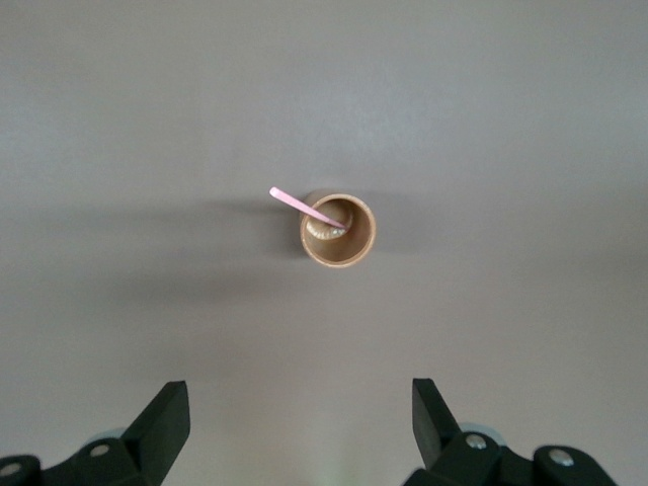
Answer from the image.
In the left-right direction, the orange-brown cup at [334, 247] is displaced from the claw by 2.5 centimeters to the right.
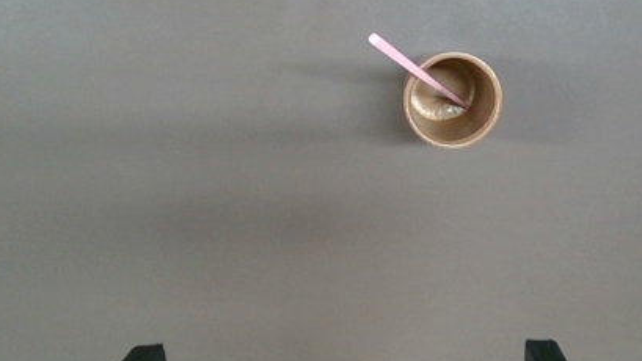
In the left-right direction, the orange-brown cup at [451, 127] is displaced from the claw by 7.7 centimeters to the right.
